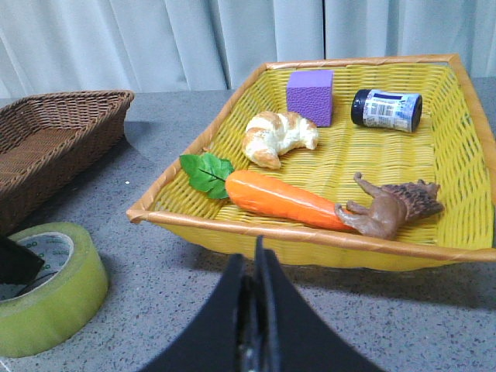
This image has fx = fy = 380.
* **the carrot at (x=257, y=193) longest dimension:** 11.5 centimetres
